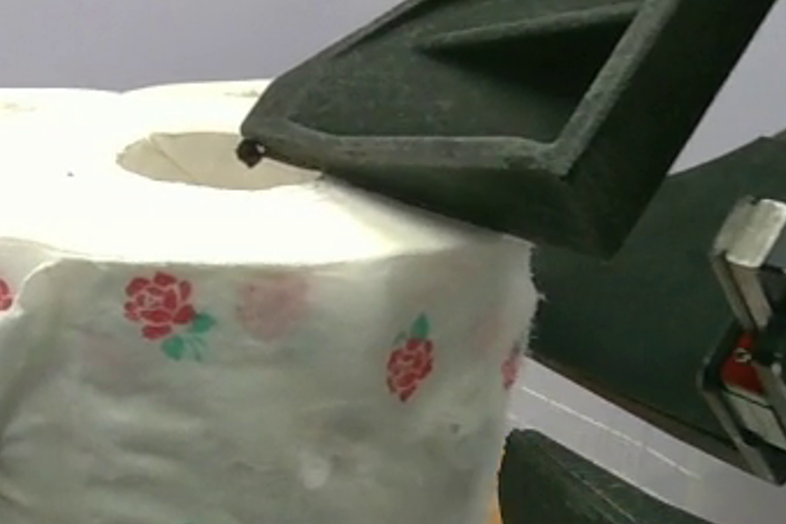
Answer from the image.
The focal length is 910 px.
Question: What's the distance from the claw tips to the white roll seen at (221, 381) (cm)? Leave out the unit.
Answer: 3.1

